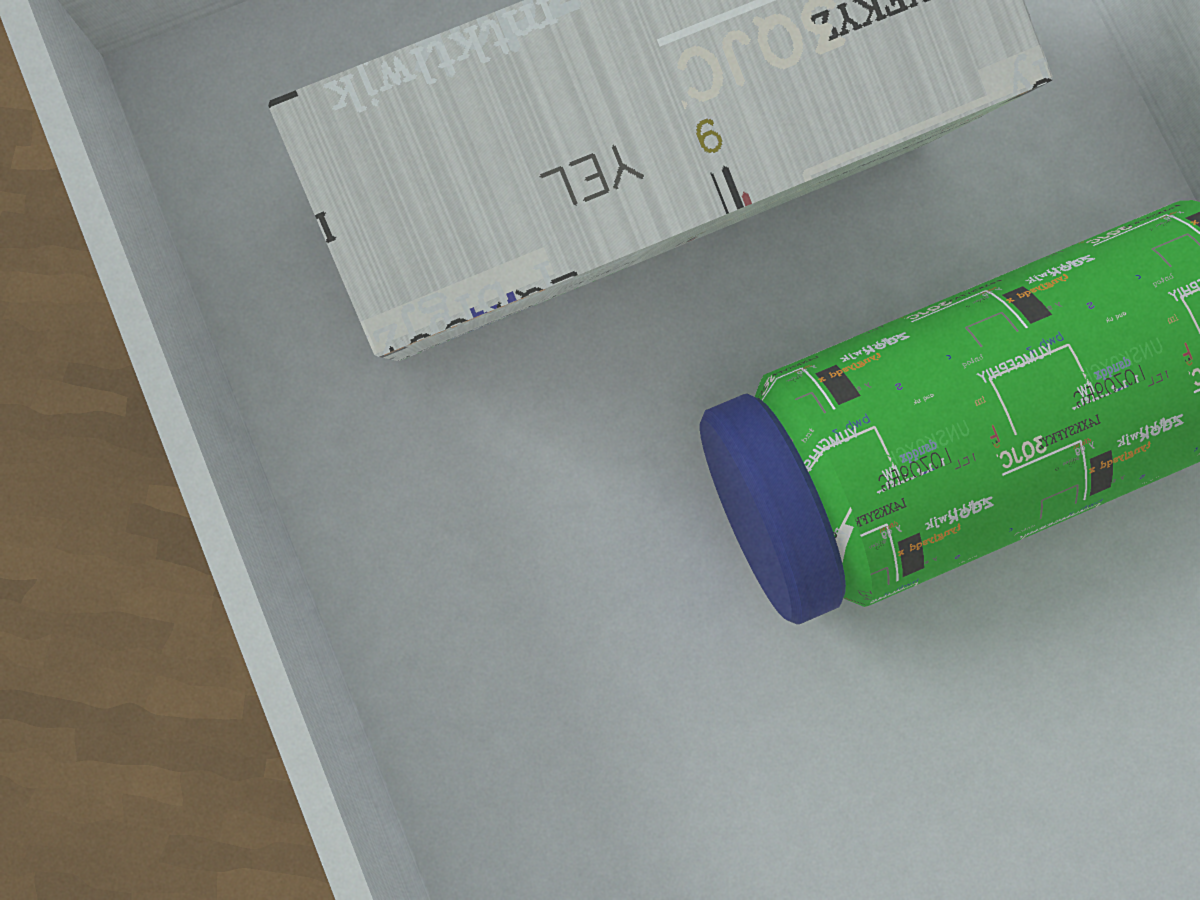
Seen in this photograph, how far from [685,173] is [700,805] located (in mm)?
174

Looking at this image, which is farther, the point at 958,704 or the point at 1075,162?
the point at 1075,162

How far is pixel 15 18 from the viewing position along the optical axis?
0.337 m

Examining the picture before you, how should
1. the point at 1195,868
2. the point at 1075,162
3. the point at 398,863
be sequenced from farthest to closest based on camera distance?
1. the point at 1075,162
2. the point at 1195,868
3. the point at 398,863

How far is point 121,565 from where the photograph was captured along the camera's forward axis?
38.9 centimetres

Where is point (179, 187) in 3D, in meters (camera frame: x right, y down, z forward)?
(-0.125, -0.078, 0.405)

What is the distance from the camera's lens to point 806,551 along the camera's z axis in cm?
32.8

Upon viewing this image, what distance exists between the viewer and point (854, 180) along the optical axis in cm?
40.6

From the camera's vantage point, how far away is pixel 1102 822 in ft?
1.233

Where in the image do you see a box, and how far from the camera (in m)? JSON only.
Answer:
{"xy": [618, 137], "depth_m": 0.310}

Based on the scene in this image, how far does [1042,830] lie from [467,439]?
0.194 m

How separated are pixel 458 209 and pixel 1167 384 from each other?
0.578 ft

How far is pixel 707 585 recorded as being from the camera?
0.386 metres

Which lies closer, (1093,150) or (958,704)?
(958,704)

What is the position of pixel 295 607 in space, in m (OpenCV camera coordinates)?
(-0.079, 0.041, 0.353)

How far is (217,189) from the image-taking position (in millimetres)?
405

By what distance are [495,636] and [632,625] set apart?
0.127 feet

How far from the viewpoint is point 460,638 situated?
1.257 feet
